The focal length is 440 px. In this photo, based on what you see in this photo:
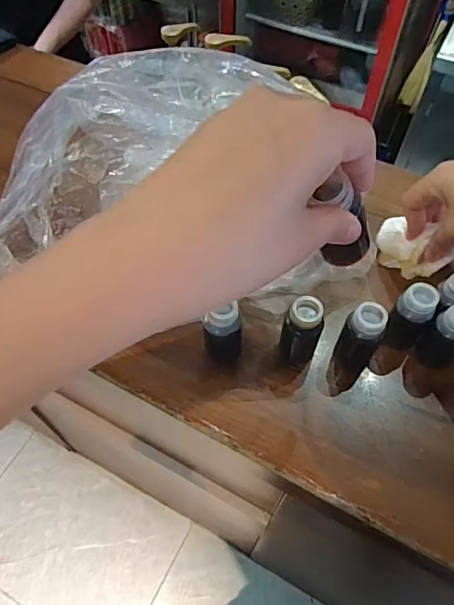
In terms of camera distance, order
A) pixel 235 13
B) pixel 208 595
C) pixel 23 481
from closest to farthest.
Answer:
1. pixel 208 595
2. pixel 23 481
3. pixel 235 13

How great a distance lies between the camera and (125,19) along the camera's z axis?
1.739 metres

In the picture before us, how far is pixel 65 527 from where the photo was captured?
1.344 m

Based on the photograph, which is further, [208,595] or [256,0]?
[256,0]

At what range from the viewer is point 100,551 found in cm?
131.9

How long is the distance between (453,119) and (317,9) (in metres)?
0.586

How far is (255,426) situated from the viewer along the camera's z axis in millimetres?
315

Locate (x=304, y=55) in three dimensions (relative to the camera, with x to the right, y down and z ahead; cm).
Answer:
(29.4, -93.4, 167.6)

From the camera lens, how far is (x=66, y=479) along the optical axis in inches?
55.61

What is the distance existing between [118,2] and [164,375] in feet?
6.034

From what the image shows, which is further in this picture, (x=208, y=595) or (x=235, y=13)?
(x=235, y=13)

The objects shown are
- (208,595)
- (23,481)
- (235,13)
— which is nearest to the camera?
(208,595)

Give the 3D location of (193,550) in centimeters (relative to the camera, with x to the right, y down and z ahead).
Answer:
(-9.7, 73.1, 129.5)

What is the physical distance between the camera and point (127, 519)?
1359mm

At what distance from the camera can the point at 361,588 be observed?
124.6cm

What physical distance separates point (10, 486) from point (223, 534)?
687 mm

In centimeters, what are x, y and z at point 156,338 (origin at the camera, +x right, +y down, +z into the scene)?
(-5.6, 2.9, 34.9)

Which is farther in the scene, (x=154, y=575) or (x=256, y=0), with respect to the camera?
(x=256, y=0)

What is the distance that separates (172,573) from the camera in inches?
50.04

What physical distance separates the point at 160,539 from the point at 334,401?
1218 millimetres

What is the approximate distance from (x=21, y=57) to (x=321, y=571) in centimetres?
138.8

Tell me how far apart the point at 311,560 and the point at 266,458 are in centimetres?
116.2

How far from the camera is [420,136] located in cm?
151.3
